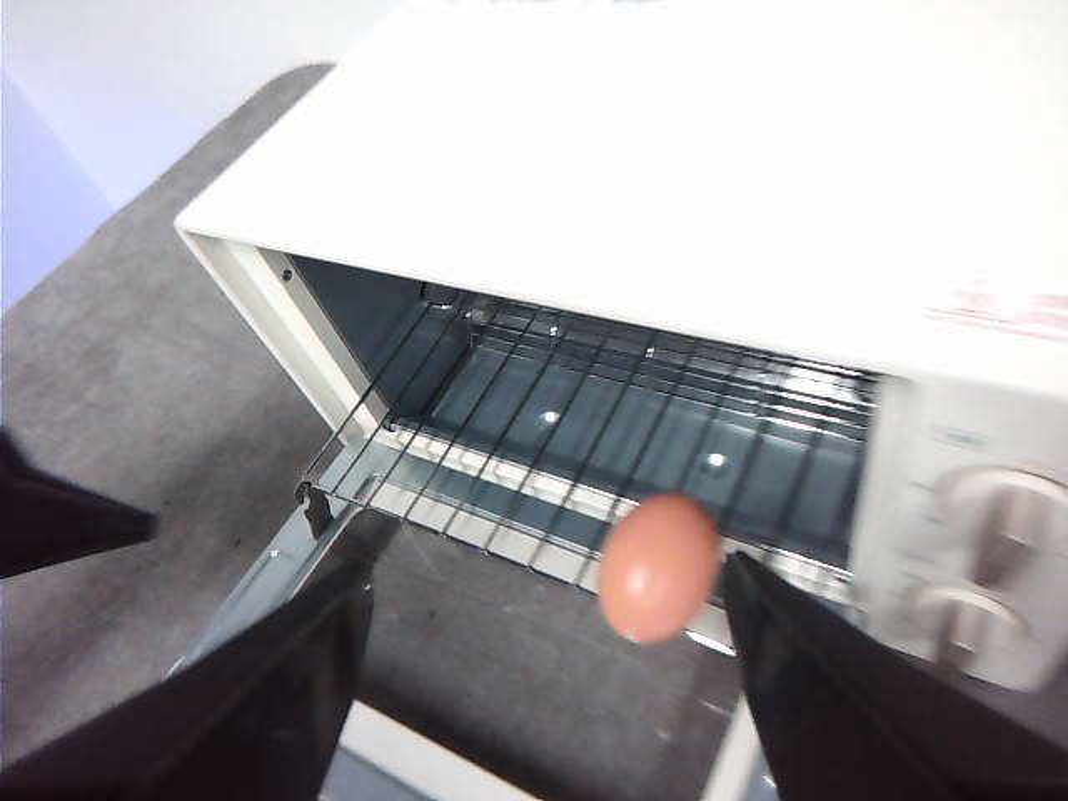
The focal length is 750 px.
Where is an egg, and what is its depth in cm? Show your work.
Pixel: (659, 569)
Edges: (606, 620), (711, 515)
Apparent size = √((711 - 606)² + (620 - 515)²) = 148 px
Physical size ≈ 6.3 cm
Depth = focal length × physical size / apparent size = 750 × 6.3 / 148 = 31.9 cm
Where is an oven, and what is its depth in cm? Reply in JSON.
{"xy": [701, 186], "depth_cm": 25.3}
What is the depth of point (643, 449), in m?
0.420
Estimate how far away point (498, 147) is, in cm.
29.9
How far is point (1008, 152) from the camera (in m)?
0.227
